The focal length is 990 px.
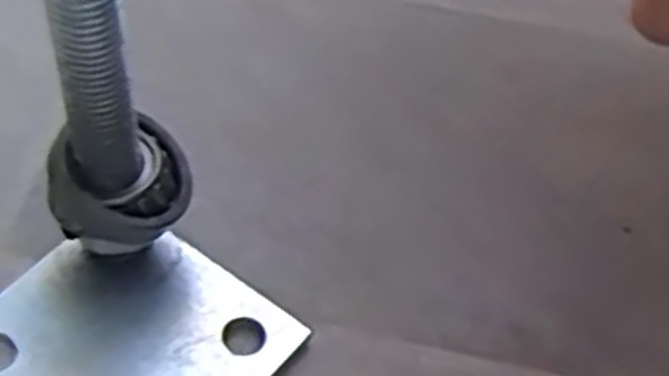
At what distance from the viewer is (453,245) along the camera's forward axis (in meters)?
0.401

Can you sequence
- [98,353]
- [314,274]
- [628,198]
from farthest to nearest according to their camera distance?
1. [628,198]
2. [314,274]
3. [98,353]

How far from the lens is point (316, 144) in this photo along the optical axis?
43.5cm

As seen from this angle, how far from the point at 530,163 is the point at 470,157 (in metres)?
0.026

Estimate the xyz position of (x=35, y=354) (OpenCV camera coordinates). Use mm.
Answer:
(-106, 59, 344)

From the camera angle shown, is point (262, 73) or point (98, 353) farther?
point (262, 73)

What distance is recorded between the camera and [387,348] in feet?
1.208

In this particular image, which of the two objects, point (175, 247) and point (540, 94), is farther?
point (540, 94)

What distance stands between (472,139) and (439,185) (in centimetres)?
3.1

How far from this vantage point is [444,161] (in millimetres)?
430

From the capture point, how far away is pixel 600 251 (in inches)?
16.07

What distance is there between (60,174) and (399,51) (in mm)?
197

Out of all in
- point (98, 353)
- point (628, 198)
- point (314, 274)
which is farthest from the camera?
point (628, 198)

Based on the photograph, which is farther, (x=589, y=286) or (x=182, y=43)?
(x=182, y=43)

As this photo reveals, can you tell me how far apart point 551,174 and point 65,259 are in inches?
8.10

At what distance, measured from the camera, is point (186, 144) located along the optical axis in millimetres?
420

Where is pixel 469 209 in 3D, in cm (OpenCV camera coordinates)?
(5.5, 0.9, 41.4)

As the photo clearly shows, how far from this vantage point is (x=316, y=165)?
426mm

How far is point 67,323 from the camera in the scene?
13.92 inches

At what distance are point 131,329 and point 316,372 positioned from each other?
6.9 cm

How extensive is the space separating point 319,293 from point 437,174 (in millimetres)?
82

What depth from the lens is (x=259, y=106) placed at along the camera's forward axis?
0.444 metres

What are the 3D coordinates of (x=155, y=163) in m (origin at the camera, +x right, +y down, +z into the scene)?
(-0.064, -0.009, 0.348)
